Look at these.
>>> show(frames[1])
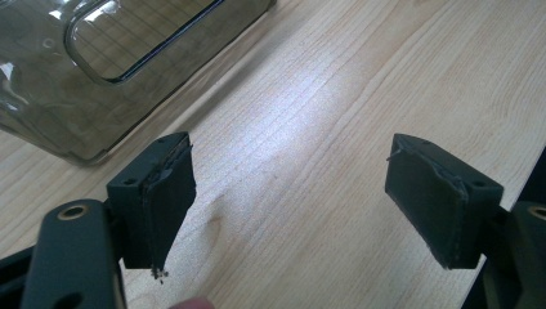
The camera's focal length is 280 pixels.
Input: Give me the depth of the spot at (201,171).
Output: It's roughly 13.5 cm from the lens.
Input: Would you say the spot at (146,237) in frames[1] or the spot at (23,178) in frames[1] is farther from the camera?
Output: It would be the spot at (23,178) in frames[1].
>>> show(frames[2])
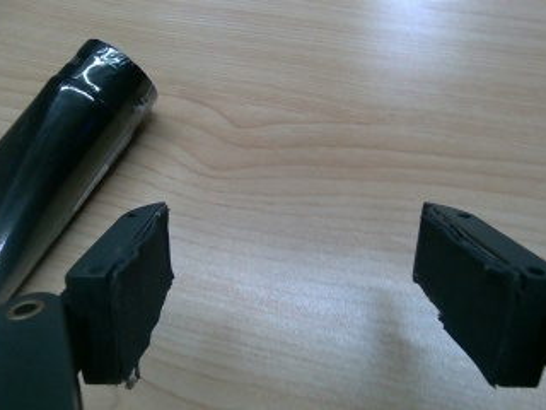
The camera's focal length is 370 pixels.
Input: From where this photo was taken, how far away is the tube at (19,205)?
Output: Somewhere near 13.4 cm.
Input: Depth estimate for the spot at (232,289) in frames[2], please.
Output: Around 13.7 cm.
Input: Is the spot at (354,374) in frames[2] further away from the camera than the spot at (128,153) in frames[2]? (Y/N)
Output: N
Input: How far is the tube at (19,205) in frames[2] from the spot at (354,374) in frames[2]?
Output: I'd say 13.3 cm.
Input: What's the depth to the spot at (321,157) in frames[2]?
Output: Roughly 16.3 cm from the viewpoint.
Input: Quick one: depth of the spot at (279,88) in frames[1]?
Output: The camera is 15.3 cm from the spot at (279,88) in frames[1].
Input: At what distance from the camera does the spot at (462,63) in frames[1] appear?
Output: Approximately 16.1 cm.
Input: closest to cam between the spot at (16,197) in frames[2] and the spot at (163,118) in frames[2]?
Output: It's the spot at (16,197) in frames[2].
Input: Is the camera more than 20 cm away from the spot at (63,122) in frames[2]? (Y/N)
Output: N
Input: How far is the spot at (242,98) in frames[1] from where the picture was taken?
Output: It's roughly 15.0 cm from the lens.
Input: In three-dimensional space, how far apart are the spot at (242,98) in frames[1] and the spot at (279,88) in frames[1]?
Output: My estimate is 2.1 cm.
